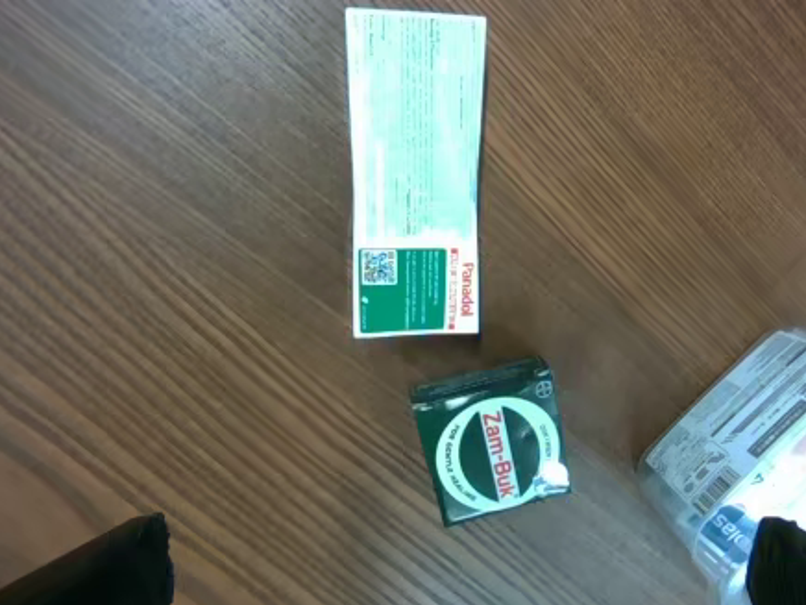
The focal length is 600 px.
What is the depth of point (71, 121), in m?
0.228
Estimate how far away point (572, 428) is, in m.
0.295
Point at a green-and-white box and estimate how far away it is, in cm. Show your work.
Location: (415, 52)
Edge pixels: (354, 172), (477, 172)
Size in the image = 477 - 354 = 123 px
True size ≈ 4.7 cm
Depth = focal length × true size / size in the image = 600 × 4.7 / 123 = 22.9 cm
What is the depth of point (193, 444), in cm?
26.6
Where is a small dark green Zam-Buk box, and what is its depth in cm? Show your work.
Location: (488, 419)
Edge pixels: (477, 373), (513, 507)
Size in the image = √((513 - 477)² + (507 - 373)²) = 139 px
True size ≈ 6.3 cm
Depth = focal length × true size / size in the image = 600 × 6.3 / 139 = 27.2 cm
